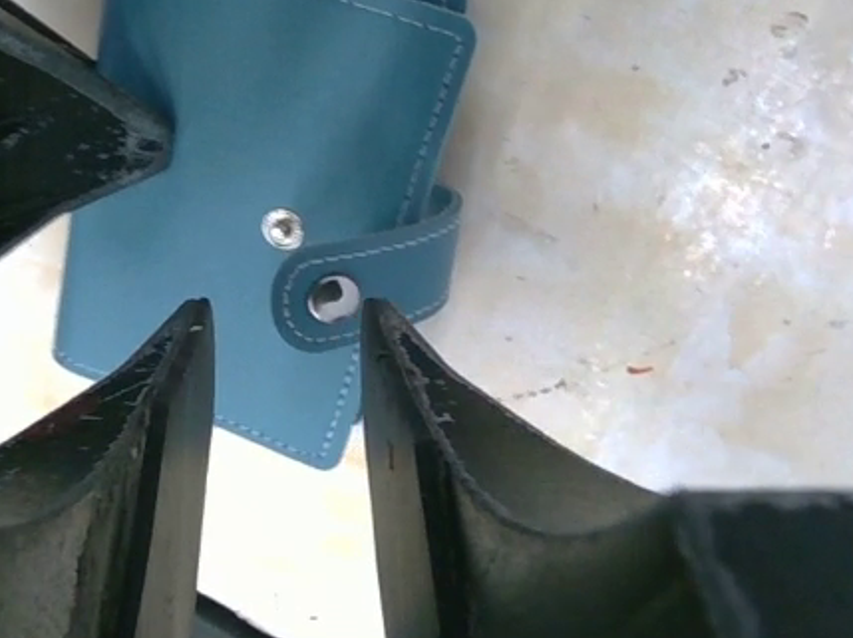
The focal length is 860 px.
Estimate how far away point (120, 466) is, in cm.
7.8
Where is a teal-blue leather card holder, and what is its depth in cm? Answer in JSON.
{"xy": [289, 46], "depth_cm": 16.8}
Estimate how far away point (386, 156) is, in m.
0.168
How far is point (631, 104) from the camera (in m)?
0.171
